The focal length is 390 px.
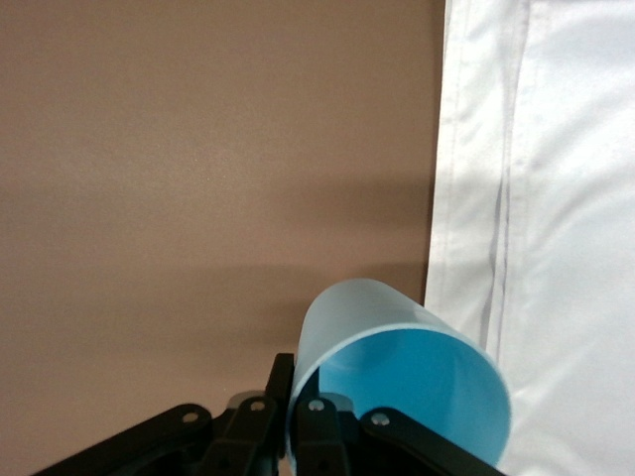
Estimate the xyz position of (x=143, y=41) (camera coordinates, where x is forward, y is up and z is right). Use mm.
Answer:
(233, 123, -108)

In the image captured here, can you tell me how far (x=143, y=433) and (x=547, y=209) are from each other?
0.248 meters

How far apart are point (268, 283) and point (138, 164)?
0.369ft

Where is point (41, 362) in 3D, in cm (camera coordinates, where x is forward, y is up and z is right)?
(26.3, -8.3, -19.3)

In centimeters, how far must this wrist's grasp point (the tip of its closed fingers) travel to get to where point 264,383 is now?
11.0

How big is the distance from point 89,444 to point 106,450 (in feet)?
0.744

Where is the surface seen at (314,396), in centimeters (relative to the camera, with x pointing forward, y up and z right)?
(12.7, -5.1, -0.2)

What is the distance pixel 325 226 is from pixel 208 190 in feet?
0.257

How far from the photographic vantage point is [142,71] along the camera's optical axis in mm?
235

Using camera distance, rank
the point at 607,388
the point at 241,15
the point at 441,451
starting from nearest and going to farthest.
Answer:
the point at 441,451, the point at 241,15, the point at 607,388

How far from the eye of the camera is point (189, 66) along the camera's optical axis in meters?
0.235

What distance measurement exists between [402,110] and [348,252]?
0.095 meters

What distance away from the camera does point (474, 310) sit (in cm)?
25.2

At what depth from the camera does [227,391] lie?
0.265 metres

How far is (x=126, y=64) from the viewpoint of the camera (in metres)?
0.235

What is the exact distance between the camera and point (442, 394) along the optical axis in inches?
6.61

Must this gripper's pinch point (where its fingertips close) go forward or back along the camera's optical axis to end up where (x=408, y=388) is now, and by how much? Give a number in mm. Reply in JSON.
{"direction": "forward", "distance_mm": 20}

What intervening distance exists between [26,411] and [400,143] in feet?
1.032

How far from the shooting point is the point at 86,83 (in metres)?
0.237

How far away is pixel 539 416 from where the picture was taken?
262 mm

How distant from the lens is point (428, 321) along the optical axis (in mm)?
127

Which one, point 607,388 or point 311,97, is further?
point 607,388

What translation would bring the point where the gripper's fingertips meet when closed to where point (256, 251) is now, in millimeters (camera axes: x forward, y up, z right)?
(87, 56, -31)

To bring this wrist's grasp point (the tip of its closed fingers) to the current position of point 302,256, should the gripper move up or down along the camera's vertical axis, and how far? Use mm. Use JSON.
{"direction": "up", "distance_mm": 53}

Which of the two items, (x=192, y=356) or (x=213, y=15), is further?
(x=192, y=356)

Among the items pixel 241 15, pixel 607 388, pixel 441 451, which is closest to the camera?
pixel 441 451
